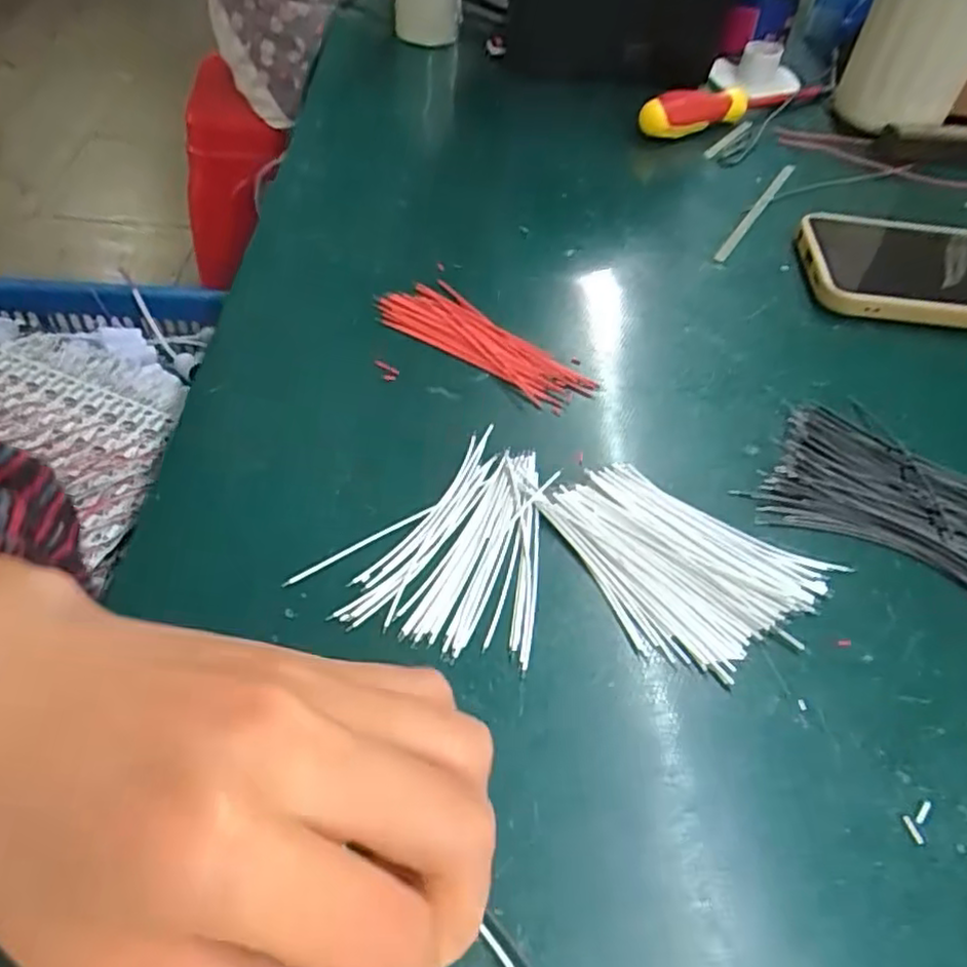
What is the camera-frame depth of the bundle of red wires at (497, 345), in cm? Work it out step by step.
Edges: (393, 292), (589, 396)
Real size across the view ≈ 9.9 cm
Size in the image = √((589 - 393)² + (396 - 292)²) = 222 px
Focal length ≈ 710 px
Depth = focal length · real size / size in the image = 710 · 9.9 / 222 = 31.7 cm
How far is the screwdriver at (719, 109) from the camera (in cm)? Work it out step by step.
Edges: (641, 135), (821, 86)
Real size across the view ≈ 12.7 cm
Size in the image = √((821 - 641)² + (135 - 86)²) = 187 px
Depth = focal length · real size / size in the image = 710 · 12.7 / 187 = 48.2 cm
